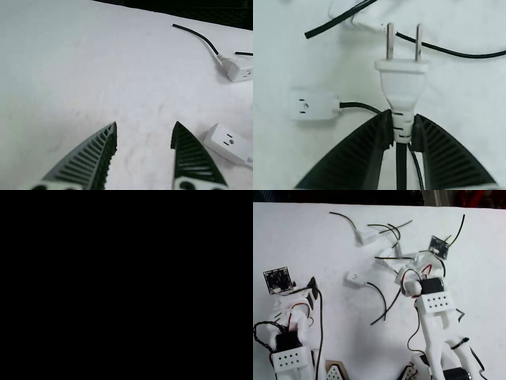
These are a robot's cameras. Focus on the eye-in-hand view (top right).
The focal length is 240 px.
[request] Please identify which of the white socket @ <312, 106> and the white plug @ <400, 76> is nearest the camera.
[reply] the white plug
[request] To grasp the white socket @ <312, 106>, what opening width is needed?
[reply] 3.2cm
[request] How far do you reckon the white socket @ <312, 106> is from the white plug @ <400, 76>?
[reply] 16.9cm
